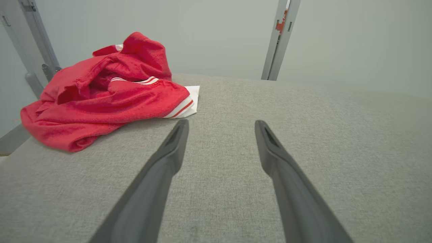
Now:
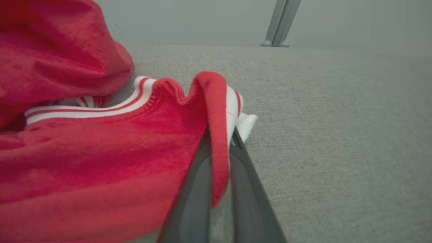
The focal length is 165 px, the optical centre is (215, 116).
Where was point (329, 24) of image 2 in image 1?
[308, 67]
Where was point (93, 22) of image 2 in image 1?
[162, 53]
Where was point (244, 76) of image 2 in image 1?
[228, 85]
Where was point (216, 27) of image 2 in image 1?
[223, 69]
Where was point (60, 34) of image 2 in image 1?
[150, 56]
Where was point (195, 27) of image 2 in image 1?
[209, 69]
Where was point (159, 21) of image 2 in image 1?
[185, 64]
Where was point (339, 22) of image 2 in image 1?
[315, 66]
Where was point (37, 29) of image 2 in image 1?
[142, 53]
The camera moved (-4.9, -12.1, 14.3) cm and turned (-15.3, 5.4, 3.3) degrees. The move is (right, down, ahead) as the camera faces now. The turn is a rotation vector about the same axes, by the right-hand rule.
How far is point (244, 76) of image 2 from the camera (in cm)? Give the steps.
Match in image 1: (228, 85)
Lens distortion: small
Without the rotation = (228, 85) rotated by (15.3, -5.4, -3.3) degrees = (209, 36)
Disparity in y = 36 - 76 = -40 px
Pixels from centre = 36 - 116 = -80 px
Depth = (focal length · move down - pixels from centre · move ahead) / disparity = (165 · (-12.1) - (-80) · 14.3) / (-40) = (-1996.5 - (-1144)) / (-40) = -852.5 / (-40) = 21.3 cm
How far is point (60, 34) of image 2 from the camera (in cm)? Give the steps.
Match in image 1: (150, 56)
Lens distortion: too large to triangulate
Estimated depth ≈ 10.3 cm
